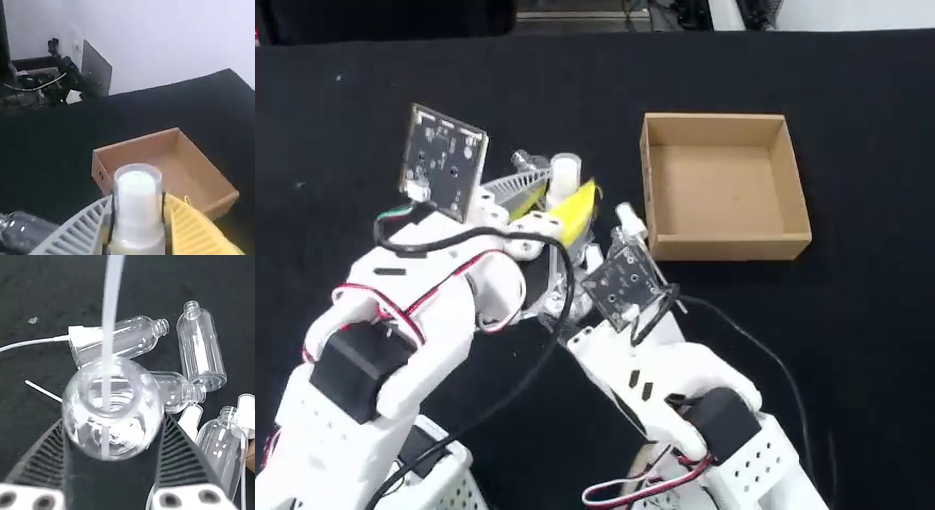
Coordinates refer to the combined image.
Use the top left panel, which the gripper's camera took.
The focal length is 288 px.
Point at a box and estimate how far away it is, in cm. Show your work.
Location: (135, 144)
Opposite edges: (93, 150), (228, 181)
Size in pixels = √((228 − 93)² + (181 − 150)²) = 139 px
Real size ≈ 21.4 cm
Distance = focal length × real size ÷ size in pixels = 288 × 21.4 ÷ 139 = 44.3 cm
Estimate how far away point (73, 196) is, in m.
0.422
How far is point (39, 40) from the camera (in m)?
1.674
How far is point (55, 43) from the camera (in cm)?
165.4
